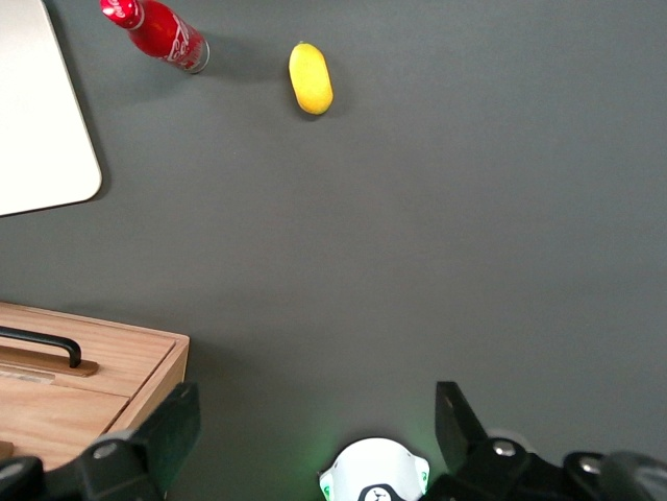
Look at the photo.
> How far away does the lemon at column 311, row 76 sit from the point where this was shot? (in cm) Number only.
48.6
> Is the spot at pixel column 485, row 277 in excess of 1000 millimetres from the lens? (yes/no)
no
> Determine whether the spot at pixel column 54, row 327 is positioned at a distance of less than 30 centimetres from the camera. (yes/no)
no
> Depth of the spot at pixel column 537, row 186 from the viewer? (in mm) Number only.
576
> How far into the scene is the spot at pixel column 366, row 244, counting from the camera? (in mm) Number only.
585
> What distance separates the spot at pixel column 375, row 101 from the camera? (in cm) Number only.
53.7
